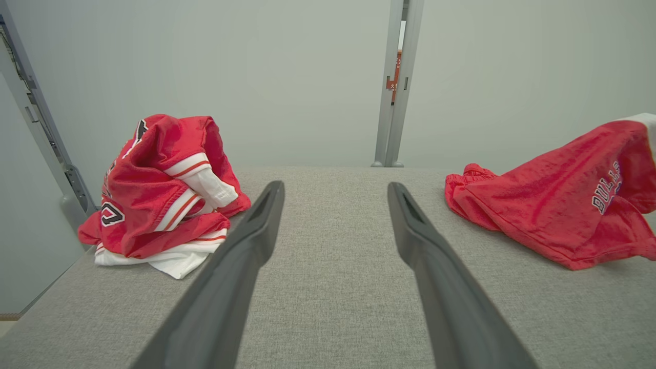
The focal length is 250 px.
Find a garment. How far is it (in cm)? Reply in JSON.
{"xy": [174, 195], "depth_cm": 25.1}
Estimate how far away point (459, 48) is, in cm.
66.7
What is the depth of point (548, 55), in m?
0.68
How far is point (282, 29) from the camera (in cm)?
63.4
